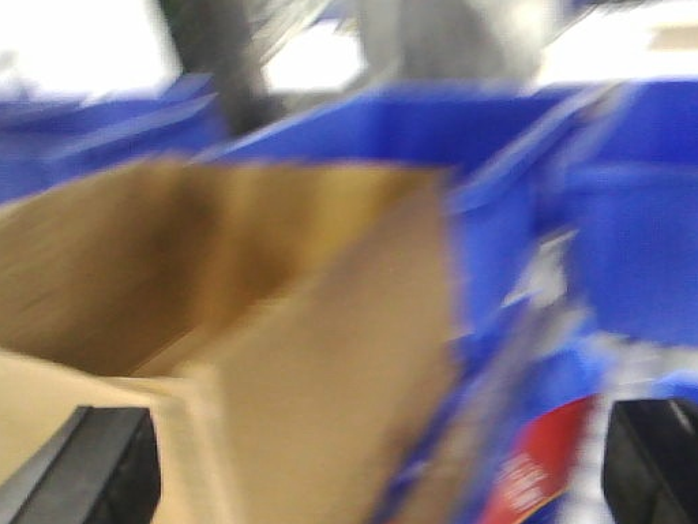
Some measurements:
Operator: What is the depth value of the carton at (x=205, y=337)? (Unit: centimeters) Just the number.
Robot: 64.9
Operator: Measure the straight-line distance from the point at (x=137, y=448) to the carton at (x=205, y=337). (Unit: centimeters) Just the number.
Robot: 55.5
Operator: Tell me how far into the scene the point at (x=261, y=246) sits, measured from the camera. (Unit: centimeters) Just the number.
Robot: 60.7
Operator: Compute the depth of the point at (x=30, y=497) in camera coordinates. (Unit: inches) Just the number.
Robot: 3.5
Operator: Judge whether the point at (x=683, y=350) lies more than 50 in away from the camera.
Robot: No
